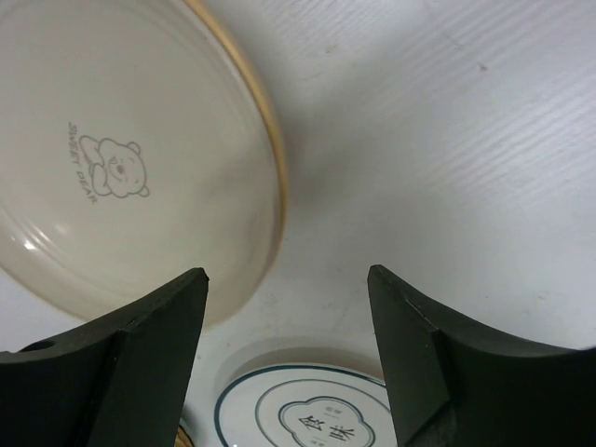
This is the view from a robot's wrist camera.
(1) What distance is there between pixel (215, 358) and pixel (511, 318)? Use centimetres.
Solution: It's about 20.8 centimetres.
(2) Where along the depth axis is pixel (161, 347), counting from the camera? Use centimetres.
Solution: Estimated at 10.0 centimetres.
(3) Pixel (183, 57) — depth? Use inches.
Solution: That's 7.1 inches.
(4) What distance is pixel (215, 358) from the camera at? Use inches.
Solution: It's roughly 11.2 inches from the lens.
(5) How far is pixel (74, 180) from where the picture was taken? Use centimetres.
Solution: Somewhere near 22.9 centimetres.
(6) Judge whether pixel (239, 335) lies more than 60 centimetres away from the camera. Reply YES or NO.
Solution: NO
